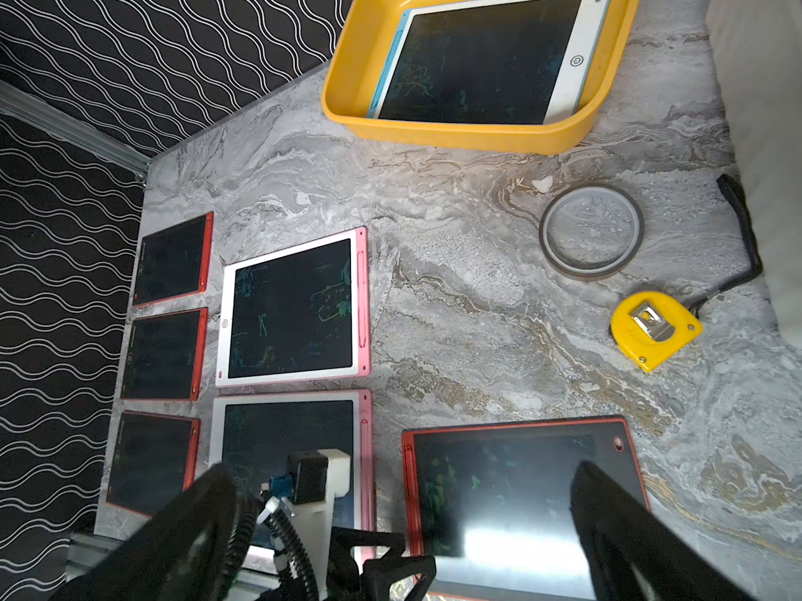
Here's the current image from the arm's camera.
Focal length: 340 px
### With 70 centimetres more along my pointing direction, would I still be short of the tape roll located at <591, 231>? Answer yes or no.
no

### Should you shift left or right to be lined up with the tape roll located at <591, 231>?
right

